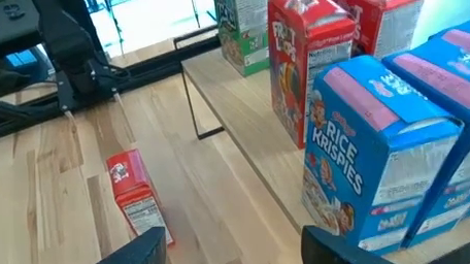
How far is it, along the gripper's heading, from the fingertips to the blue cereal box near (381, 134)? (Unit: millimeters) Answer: 60 millimeters
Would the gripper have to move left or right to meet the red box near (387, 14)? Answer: Right
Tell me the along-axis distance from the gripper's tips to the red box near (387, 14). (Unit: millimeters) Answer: 181 millimeters
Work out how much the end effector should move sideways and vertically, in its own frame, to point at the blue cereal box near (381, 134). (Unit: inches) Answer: Right 2.8 inches, up 0.8 inches
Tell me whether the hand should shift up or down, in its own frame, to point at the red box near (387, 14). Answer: Up
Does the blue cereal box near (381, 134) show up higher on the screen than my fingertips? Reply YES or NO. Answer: YES
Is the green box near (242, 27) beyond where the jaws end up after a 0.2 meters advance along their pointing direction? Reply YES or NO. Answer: YES
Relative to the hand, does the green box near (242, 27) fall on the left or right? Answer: Right
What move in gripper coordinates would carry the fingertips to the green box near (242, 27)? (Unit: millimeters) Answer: Right 30 millimeters, up 87 millimeters, forward 321 millimeters
